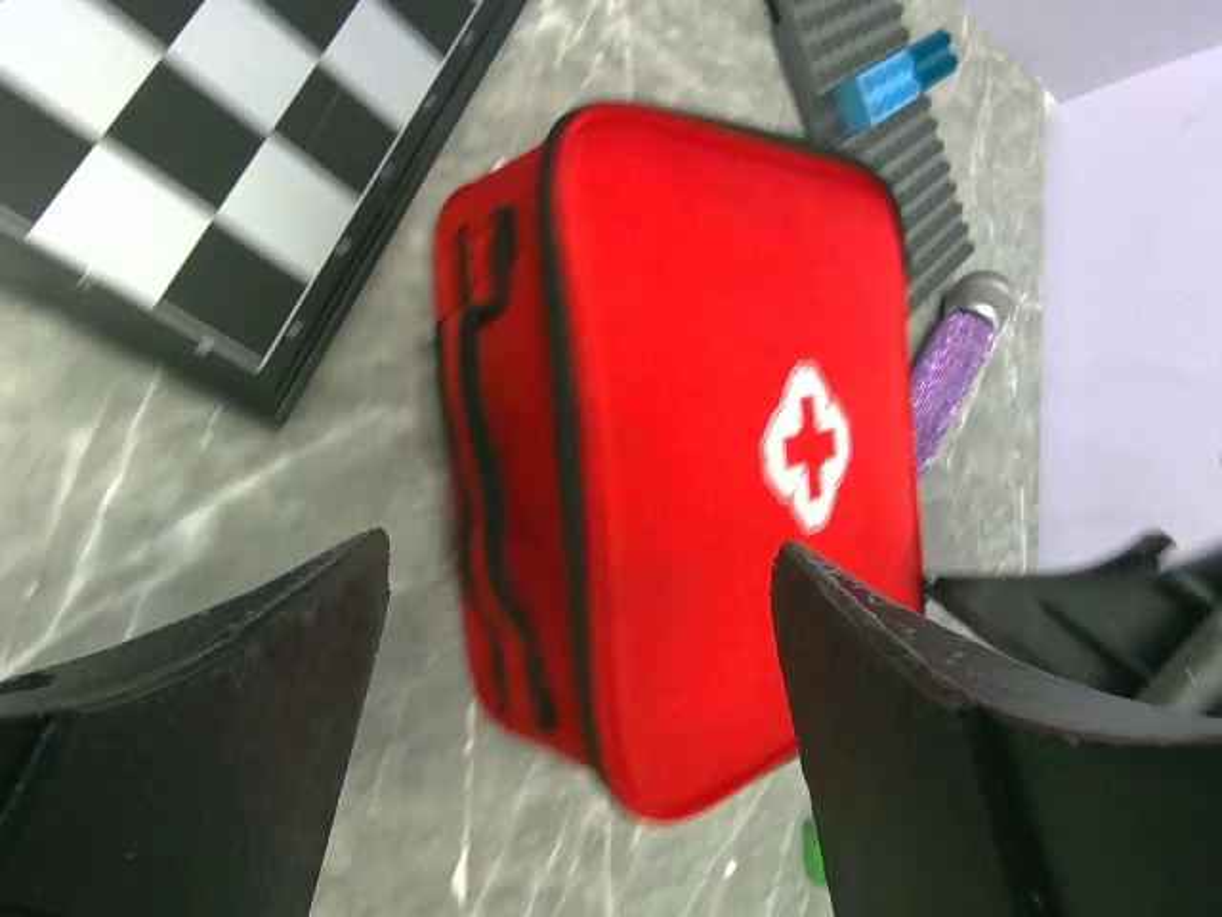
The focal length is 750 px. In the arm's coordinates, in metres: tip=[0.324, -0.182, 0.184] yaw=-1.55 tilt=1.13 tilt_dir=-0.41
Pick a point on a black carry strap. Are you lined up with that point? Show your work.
Black carry strap: pixel (487, 440)
Spot straight below the gripper: (298, 535)
Gap right in the picture ≈ 0.050 m
Gap up in the picture ≈ 0.036 m
Picture right, in the arm's axes = (cos(yaw), sin(yaw)) = (cos(-1.55), sin(-1.55)) = (0.021, -1.000)
Picture up, in the arm's axes = (-sin(yaw), cos(yaw)) = (1.000, 0.021)
Move = gap right × picture right + gap up × picture up = 0.050 × (0.021, -1.000) + 0.036 × (1.000, 0.021) = (0.037, -0.049) m
Goal = tip + move = (0.324, -0.182) + (0.037, -0.049) = (0.361, -0.231) m
Distance to move = √(0.037² + (-0.049)²) = 0.061 m
Lined up (within 0.02 m)? 0.061 ≥ 0.02, so no
